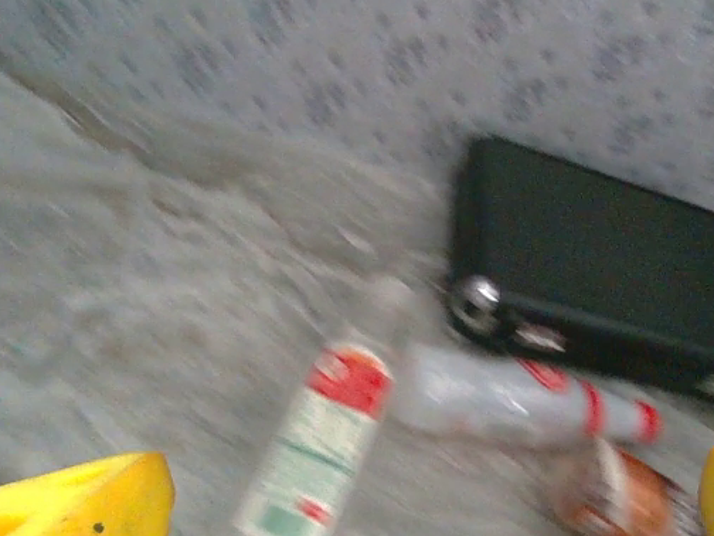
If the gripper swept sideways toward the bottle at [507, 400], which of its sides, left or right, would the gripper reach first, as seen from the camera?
left
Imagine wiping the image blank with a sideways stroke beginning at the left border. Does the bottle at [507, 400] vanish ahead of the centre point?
no
